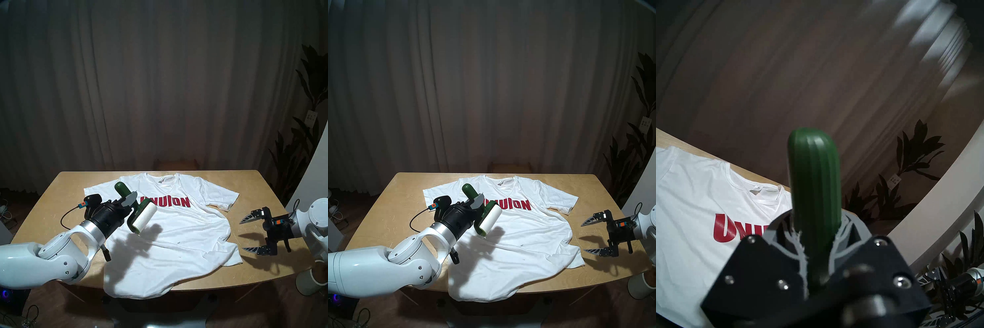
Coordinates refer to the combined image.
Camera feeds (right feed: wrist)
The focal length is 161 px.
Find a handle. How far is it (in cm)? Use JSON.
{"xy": [815, 183], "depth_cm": 8.4}
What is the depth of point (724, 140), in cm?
97.7
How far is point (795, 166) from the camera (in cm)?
8.4
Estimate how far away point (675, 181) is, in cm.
26.7
